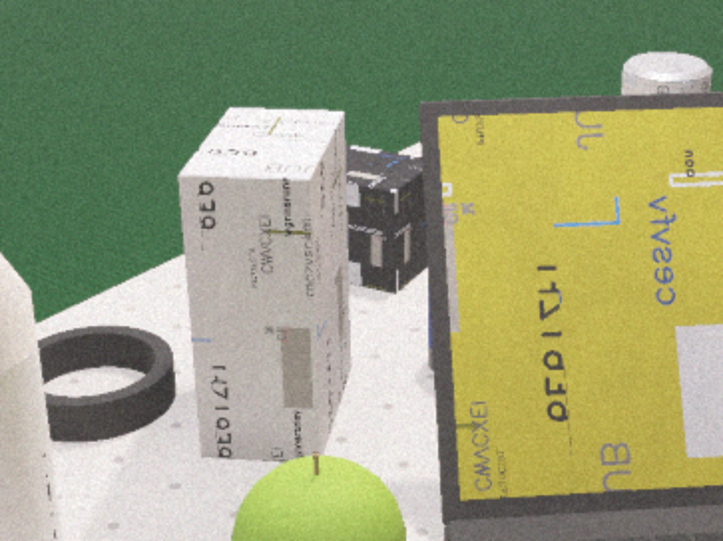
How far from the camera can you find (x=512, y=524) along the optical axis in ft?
2.18

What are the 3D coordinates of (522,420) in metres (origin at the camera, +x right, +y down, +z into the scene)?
(0.082, 0.076, 0.676)

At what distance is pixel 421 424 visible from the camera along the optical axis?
773mm

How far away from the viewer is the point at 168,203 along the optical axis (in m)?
2.86

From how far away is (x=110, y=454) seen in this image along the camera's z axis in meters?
0.75

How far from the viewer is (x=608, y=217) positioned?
2.272 feet

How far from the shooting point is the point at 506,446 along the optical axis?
67.4cm

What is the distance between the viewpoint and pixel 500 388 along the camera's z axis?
67.8 cm

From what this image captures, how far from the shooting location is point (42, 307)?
243.0 cm

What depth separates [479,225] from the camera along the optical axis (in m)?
0.69
